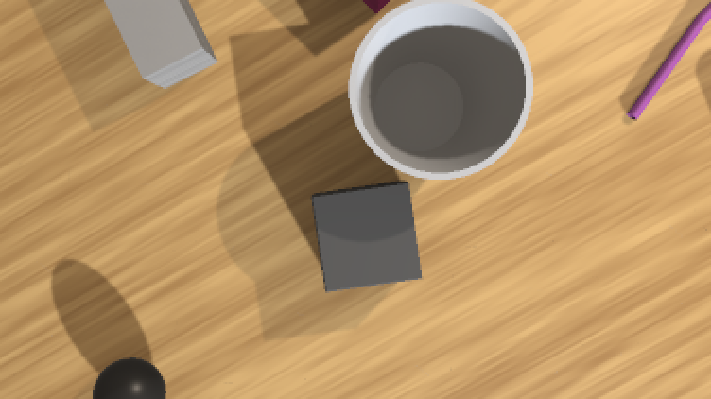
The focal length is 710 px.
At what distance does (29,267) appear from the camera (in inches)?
15.82

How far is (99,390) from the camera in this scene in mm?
370

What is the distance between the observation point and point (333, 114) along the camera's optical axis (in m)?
0.40

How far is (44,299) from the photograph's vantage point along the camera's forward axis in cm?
40.3

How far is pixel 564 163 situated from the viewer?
404mm

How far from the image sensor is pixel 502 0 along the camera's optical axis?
400 millimetres

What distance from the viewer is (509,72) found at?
325 mm

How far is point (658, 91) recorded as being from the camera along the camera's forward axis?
1.324 ft

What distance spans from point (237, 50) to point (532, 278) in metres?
0.21

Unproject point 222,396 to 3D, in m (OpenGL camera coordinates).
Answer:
(-0.078, -0.115, -0.406)

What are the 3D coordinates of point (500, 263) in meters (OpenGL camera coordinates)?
(0.082, -0.037, -0.406)
